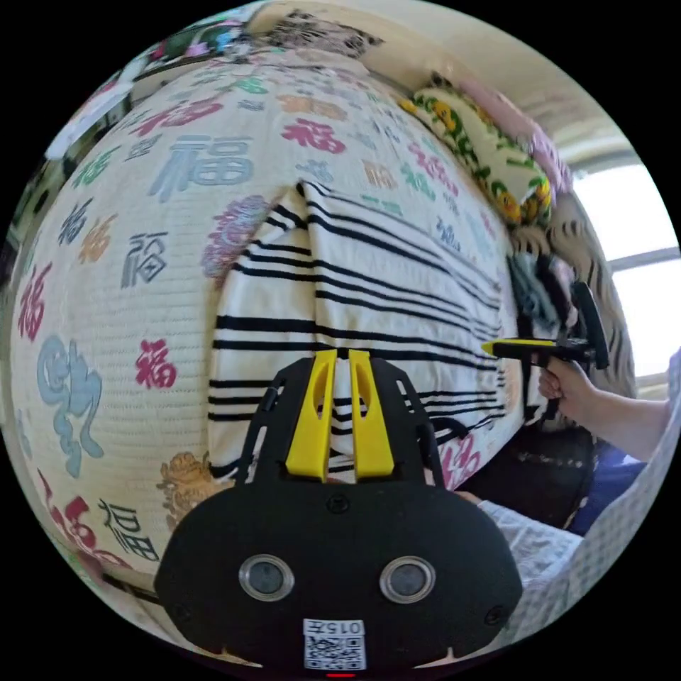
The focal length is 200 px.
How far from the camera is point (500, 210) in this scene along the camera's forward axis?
0.70 meters

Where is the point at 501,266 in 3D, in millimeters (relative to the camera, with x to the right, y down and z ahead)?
(561, -290, 546)

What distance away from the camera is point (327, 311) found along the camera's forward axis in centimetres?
21.3

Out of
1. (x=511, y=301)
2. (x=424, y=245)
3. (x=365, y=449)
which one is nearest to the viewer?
(x=365, y=449)

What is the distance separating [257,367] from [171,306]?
0.11m

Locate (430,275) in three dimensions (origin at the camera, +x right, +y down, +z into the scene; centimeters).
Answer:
(14.0, -11.8, 29.7)

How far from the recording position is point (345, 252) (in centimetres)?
22.7

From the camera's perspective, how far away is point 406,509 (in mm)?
43

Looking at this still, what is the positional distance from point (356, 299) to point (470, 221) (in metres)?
0.54

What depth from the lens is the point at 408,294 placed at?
10.74 inches

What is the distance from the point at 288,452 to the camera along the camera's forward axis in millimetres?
66

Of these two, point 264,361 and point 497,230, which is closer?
point 264,361

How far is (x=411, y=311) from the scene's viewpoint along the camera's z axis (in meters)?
0.27

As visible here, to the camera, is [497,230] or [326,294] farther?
[497,230]

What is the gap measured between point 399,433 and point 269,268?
7.80 inches

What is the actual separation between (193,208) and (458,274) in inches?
18.07

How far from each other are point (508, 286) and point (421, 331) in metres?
0.60

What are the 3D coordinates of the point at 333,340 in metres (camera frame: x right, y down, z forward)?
(-0.013, -0.007, 0.216)

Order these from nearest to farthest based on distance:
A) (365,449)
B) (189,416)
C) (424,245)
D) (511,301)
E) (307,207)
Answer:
(365,449), (189,416), (307,207), (424,245), (511,301)

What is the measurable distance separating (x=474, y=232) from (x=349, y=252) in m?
0.50

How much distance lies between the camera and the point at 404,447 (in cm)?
6.7

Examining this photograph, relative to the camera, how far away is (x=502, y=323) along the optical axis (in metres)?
0.46
